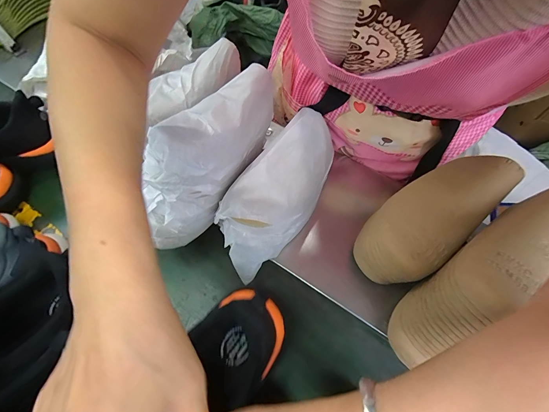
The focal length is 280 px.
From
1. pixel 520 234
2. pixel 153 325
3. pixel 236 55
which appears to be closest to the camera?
pixel 153 325

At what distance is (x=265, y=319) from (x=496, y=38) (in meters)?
0.385

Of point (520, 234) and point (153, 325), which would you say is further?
point (520, 234)

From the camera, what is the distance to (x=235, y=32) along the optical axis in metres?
1.024

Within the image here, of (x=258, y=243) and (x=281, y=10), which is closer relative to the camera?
(x=258, y=243)

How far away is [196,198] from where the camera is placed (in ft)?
1.228

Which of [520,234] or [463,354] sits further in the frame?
[520,234]

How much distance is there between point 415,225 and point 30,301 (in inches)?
19.71

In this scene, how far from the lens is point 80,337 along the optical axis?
153 millimetres

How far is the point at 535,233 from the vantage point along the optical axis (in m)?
0.270

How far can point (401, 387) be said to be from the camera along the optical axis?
0.616ft

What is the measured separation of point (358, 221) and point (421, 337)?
27.0 cm

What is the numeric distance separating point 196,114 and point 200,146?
5.6 centimetres

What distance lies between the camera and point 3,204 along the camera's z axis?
0.507 m

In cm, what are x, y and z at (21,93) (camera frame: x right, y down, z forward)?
(-42.3, -18.9, 46.7)

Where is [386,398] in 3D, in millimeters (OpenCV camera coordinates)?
(72, 123, 186)

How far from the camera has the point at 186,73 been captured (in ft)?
1.439

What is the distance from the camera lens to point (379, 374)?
38.2 cm

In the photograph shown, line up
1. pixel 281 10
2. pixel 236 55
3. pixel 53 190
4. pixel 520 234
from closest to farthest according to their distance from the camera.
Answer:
pixel 520 234, pixel 236 55, pixel 53 190, pixel 281 10

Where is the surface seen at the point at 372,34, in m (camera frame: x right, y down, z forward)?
(0.065, -0.114, 0.183)

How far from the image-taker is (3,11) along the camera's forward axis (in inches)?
26.09

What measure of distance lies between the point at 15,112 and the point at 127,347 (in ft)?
1.720

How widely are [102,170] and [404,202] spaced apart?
1.104 feet
